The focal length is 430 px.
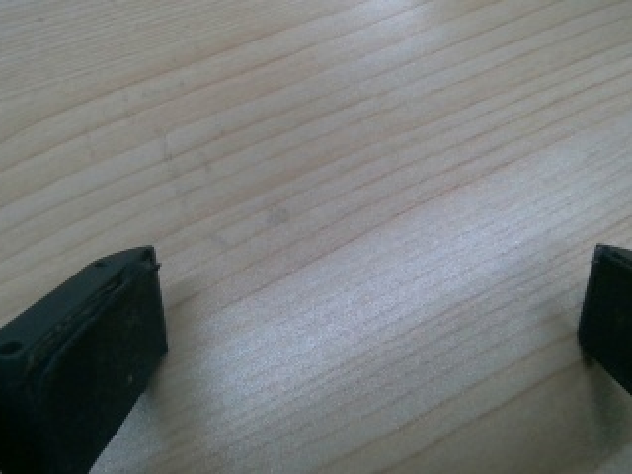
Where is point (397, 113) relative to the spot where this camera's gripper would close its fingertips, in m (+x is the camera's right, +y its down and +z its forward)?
(0.011, -0.043, 0.010)

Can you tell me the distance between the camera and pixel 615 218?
10.7 centimetres

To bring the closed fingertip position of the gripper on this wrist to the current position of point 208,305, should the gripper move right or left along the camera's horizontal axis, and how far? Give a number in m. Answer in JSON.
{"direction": "left", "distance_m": 0.038}

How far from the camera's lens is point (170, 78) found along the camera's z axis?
0.131 metres

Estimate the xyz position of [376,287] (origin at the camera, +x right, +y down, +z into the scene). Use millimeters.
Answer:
(14, 12, 102)

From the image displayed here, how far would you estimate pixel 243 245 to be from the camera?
10.8 cm

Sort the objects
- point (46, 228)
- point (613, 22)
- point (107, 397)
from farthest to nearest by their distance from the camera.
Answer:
1. point (613, 22)
2. point (46, 228)
3. point (107, 397)

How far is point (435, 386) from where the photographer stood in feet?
0.303

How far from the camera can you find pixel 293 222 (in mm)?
110

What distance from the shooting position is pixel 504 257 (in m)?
0.104

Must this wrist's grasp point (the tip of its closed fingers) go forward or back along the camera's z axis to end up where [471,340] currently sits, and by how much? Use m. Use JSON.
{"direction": "back", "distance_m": 0.017}

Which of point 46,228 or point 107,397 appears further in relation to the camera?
point 46,228

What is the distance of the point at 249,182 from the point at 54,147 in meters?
0.058

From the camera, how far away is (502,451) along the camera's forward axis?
8.6cm

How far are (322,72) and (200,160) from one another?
0.046m

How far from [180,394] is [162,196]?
0.166ft

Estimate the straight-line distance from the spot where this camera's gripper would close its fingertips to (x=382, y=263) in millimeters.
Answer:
10

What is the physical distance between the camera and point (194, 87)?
12.9cm

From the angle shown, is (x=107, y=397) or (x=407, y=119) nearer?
(x=107, y=397)

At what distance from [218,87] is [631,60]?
0.127 m

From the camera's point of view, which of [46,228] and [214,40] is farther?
[214,40]

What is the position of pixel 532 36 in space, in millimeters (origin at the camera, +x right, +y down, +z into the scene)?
(69, -64, 134)

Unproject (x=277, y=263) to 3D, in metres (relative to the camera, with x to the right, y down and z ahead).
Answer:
(-0.009, 0.007, 0.106)

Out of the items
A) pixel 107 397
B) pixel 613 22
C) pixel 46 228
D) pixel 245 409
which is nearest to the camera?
pixel 107 397

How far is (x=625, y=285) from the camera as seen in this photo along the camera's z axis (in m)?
0.074

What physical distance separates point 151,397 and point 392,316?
5.6cm

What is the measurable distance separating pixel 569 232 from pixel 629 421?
4.4 centimetres
